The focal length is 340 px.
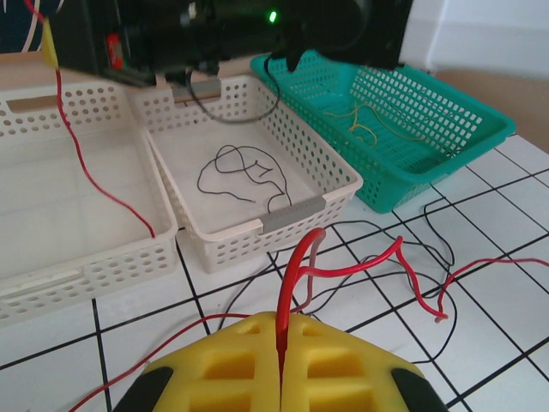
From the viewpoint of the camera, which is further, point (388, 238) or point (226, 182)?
point (226, 182)

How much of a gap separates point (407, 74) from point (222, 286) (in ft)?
1.59

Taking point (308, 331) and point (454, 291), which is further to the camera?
point (454, 291)

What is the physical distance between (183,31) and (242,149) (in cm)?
31.9

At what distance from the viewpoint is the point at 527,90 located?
69.2 centimetres

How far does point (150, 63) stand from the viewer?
24.9 centimetres

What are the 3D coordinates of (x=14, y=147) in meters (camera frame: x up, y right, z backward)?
(0.091, -0.388, -0.504)

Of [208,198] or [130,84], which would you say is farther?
[208,198]

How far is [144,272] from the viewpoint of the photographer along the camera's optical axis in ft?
1.15

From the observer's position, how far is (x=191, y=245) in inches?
16.43

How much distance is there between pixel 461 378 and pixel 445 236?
19.2 centimetres

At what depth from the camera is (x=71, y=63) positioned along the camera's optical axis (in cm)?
24.6

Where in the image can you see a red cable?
(296, 266)

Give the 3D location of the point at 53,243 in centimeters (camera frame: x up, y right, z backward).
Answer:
(-4.2, -26.0, -39.8)

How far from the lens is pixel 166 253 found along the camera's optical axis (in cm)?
34.0

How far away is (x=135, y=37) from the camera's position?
232 mm

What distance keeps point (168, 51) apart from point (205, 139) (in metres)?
0.32

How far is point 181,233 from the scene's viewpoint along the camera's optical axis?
42.6cm
